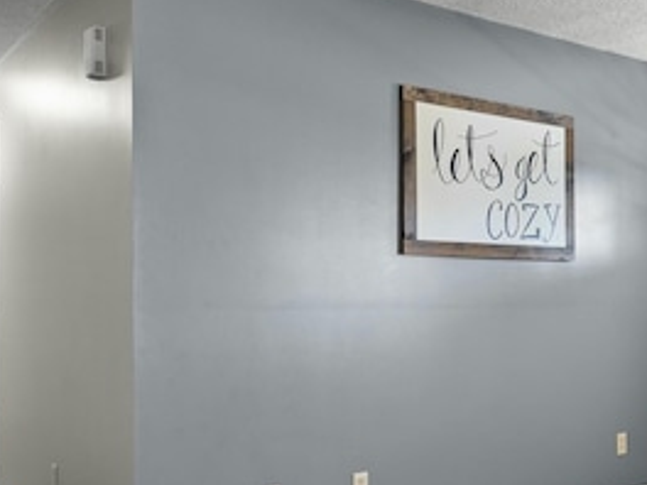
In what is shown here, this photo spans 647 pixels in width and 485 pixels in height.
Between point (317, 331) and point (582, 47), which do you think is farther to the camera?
point (582, 47)

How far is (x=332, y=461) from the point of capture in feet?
12.1

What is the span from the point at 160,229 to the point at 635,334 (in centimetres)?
265

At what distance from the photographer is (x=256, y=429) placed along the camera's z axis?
3528 mm

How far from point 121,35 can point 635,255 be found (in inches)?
111

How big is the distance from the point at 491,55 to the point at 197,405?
2.11m

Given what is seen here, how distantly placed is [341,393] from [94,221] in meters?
1.17

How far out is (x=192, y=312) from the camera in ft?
11.3

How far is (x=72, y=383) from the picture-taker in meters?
3.96

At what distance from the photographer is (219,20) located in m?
3.57

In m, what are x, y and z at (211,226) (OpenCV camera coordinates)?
(-0.40, -0.05, 3.51)

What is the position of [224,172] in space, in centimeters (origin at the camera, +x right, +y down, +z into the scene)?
(-35, -26, 354)

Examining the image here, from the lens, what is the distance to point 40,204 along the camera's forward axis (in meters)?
4.47

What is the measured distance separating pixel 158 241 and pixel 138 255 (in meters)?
0.09

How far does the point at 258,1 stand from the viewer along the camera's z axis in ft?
12.0

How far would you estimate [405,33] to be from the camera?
400 centimetres

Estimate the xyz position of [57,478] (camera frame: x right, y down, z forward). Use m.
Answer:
(-1.11, 1.02, 4.12)

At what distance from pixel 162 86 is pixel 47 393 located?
1616 millimetres

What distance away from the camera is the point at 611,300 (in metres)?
4.60

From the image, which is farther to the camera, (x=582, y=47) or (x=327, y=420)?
(x=582, y=47)
